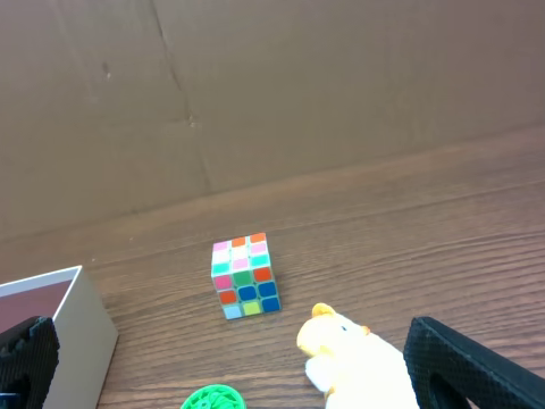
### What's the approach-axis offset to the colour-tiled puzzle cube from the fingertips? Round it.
Still 0.21 m.

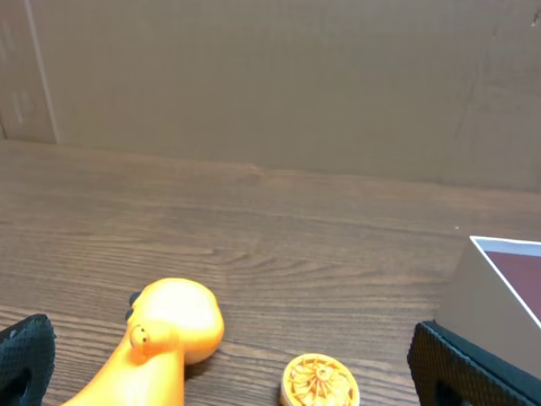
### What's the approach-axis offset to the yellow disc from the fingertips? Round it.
Still 0.10 m.

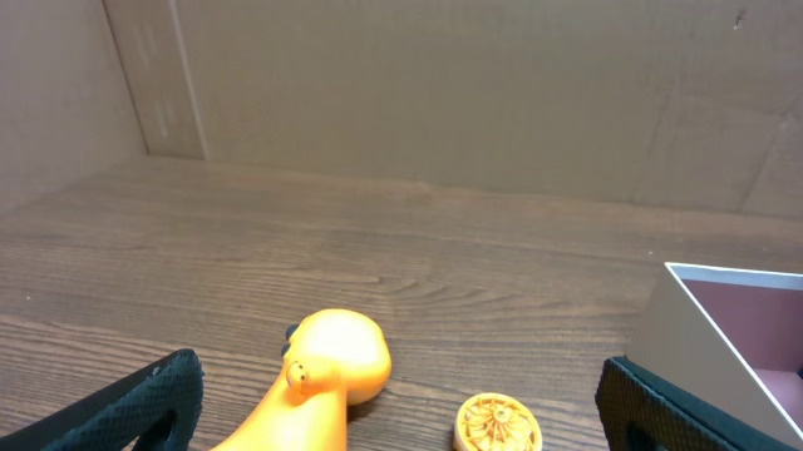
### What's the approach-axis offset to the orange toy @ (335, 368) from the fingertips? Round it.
Still 0.10 m.

